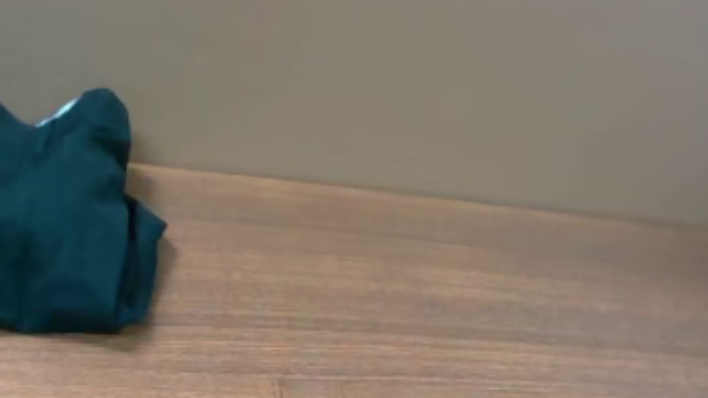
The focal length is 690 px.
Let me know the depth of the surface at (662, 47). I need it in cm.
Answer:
65.6 centimetres, roughly.
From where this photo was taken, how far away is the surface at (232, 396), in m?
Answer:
It's about 0.359 metres away.
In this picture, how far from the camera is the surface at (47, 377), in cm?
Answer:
Somewhere near 33.6 centimetres.
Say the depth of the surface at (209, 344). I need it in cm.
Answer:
Roughly 39.3 centimetres from the viewpoint.
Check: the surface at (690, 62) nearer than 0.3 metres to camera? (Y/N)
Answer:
N
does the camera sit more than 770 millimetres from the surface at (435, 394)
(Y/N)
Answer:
N
